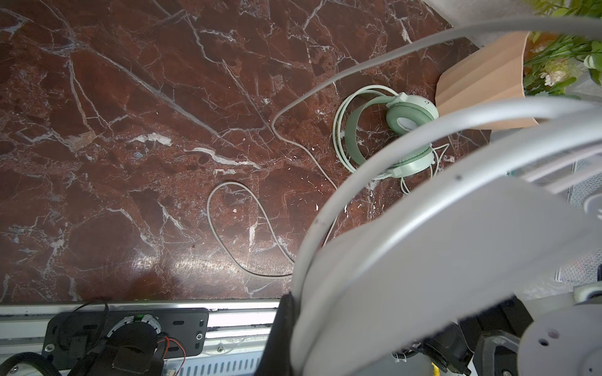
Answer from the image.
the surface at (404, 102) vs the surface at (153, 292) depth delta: 4 inches
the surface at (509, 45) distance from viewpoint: 16 inches
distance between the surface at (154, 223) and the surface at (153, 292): 4 inches
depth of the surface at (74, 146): 11 inches
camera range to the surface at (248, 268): 15 inches
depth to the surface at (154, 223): 13 inches
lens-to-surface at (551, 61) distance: 17 inches
